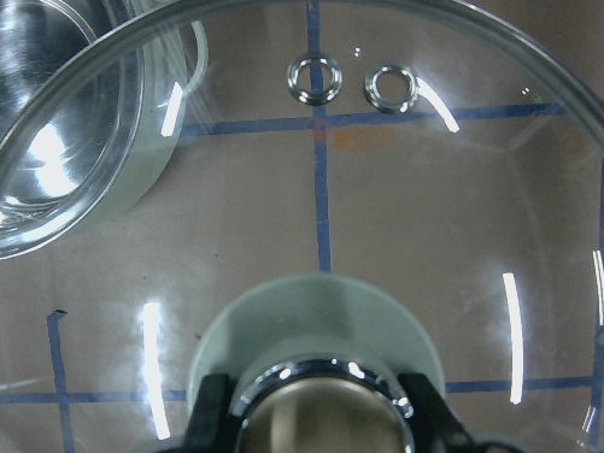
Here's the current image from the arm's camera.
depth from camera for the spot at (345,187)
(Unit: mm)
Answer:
470 mm
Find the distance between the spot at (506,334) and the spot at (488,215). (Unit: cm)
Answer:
10.6 cm
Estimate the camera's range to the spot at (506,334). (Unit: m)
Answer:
0.494 m
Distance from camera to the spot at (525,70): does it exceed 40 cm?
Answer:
No
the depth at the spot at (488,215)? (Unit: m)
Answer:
0.472 m
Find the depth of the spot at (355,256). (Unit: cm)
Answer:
48.1 cm
